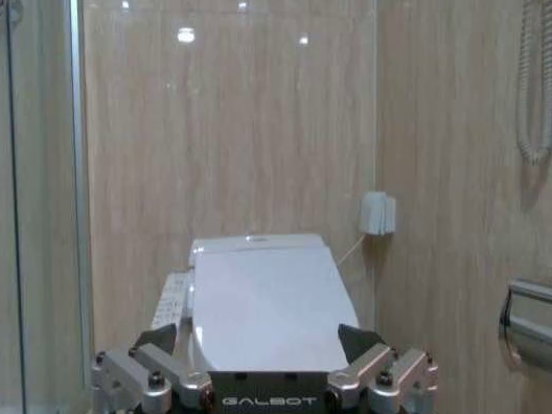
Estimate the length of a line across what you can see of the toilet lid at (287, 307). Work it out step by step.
Real size ~ 37.2 cm
Edge pixels: (193, 307), (352, 307)
Apparent size = 352 - 193 = 159 px
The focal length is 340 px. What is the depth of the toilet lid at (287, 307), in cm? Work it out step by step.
Depth = focal length * real size / apparent size = 340 * 37.2 / 159 = 79.5 cm
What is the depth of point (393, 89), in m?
1.215
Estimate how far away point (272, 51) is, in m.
1.301
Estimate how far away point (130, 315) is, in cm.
127.2
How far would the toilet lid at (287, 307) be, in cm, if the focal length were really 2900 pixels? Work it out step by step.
Depth = focal length * real size / apparent size = 2900 * 37.2 / 159 = 678.5 cm
